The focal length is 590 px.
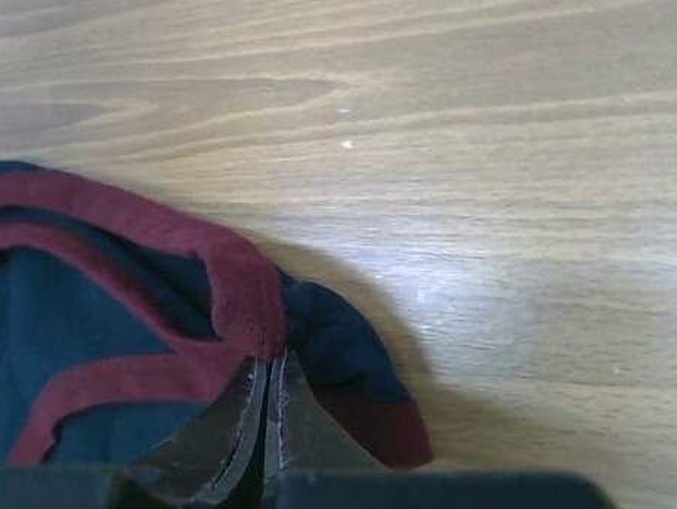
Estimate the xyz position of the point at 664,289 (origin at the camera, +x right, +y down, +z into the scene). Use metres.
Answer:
(0.076, 0.008, 0.143)

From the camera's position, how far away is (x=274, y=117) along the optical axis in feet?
0.646

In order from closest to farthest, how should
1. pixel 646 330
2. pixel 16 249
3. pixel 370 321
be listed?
1. pixel 646 330
2. pixel 370 321
3. pixel 16 249

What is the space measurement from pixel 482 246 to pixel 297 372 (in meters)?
0.066

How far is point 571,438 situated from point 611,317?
0.103 ft

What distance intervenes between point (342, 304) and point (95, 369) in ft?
0.344

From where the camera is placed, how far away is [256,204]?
196mm

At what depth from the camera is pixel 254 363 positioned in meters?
0.131

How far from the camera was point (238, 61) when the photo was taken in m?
0.207

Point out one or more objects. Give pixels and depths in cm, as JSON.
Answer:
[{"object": "maroon-edged strap", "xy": [246, 301], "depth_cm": 14.8}]

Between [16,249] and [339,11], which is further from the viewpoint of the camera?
[16,249]

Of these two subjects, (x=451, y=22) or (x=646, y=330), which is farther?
(x=451, y=22)

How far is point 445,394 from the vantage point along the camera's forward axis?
16.1 centimetres

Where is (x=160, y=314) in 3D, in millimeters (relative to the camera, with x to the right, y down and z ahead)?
(-61, 20, 195)

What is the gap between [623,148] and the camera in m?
0.151

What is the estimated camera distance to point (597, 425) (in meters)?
0.144

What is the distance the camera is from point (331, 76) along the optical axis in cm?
19.0

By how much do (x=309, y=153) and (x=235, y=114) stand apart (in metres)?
0.034
